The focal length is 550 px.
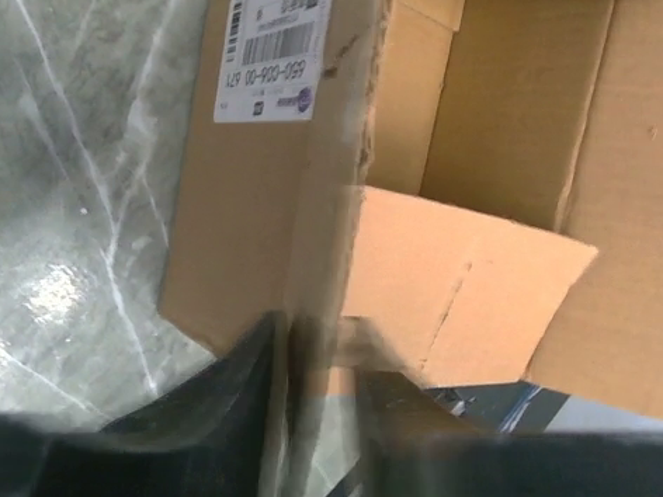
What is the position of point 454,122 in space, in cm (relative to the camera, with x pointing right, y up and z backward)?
(7.4, 7.5, -33.0)

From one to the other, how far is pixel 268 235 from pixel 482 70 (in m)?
0.199

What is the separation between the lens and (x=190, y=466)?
0.163ft

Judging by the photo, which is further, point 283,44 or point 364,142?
point 283,44

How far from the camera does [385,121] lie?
325mm

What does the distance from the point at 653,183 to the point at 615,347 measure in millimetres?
80

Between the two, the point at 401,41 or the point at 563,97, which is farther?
the point at 401,41

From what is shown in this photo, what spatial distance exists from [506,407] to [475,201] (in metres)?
0.230

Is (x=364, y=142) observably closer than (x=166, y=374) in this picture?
Yes

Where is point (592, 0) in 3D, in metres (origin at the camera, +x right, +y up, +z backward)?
(0.128, 0.122, -0.271)

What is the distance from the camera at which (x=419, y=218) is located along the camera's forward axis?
0.633 ft

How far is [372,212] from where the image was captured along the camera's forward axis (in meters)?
0.181

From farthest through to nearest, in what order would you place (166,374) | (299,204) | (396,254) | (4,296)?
(166,374), (4,296), (396,254), (299,204)

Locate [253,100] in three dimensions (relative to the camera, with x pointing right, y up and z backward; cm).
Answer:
(-2.8, 5.3, -19.7)

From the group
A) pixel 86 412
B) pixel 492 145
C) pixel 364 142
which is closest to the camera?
pixel 364 142

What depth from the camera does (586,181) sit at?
271 mm

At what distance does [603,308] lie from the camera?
26.7 centimetres

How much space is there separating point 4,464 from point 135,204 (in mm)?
236

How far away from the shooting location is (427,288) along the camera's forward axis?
0.702ft

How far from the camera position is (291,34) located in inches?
6.81

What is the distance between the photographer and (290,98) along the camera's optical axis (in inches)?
6.76

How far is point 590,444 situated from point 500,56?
0.309 m

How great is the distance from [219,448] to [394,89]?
0.287 metres
